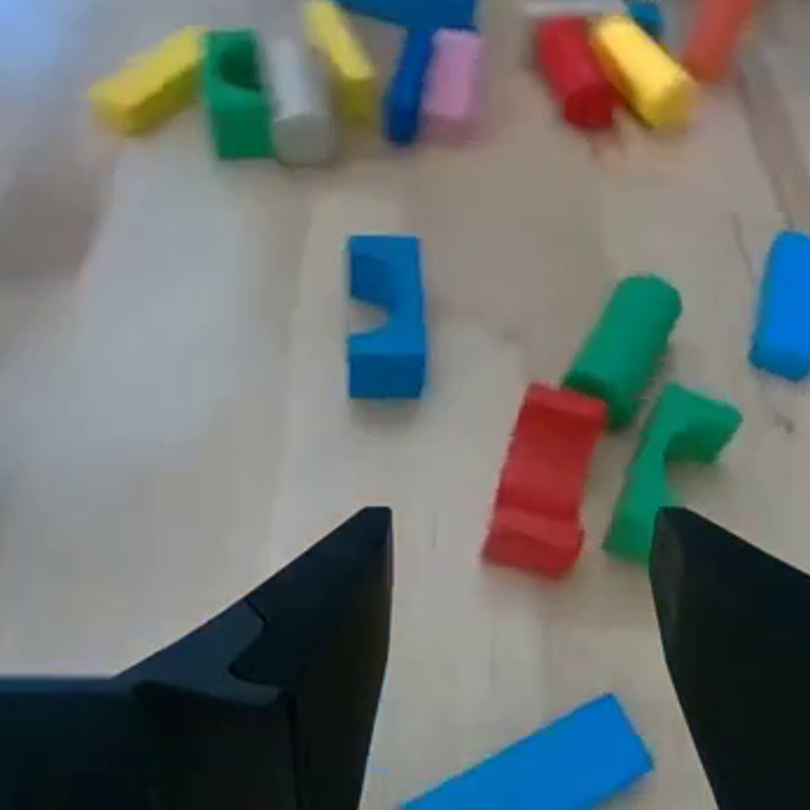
If you widened the canvas to add room next to the green bar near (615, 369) on the side away from the blue bar block near (794, 283), which edge would you extend, left or right? Return JSON.
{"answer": "left"}

Suppose the blue bar block near (794, 283) gets nudged to the right in the picture; would it end up more centred? Return JSON.
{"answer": "no"}

If this image were a map with north pointing down, which of the red block near (535, 535) or the green bar would lie further north? Return JSON.
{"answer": "the red block"}

Which of the image's two halves, right or left, should you print if you want the green bar out of the print? Return JSON.
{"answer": "left"}

